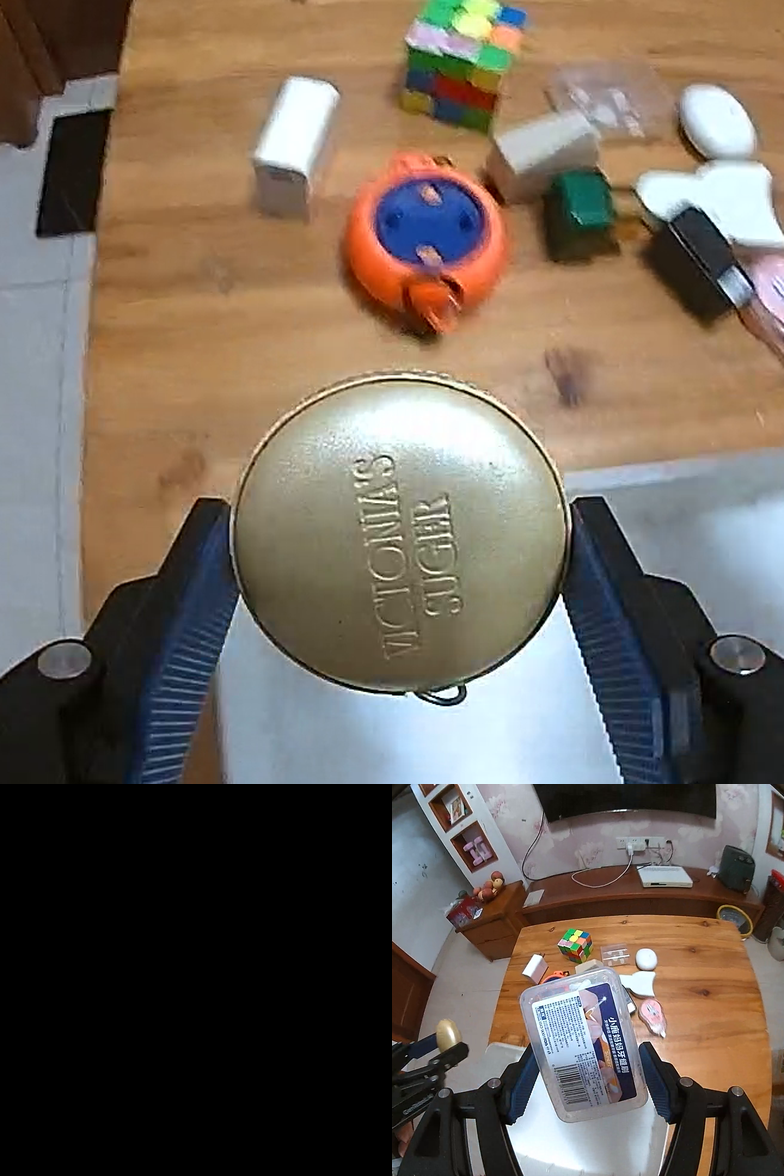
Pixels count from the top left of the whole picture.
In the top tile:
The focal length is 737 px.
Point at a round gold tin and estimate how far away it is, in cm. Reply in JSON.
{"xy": [398, 530], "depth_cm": 10.3}
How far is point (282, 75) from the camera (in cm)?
41.5
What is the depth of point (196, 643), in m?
0.09
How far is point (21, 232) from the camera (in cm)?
110.4
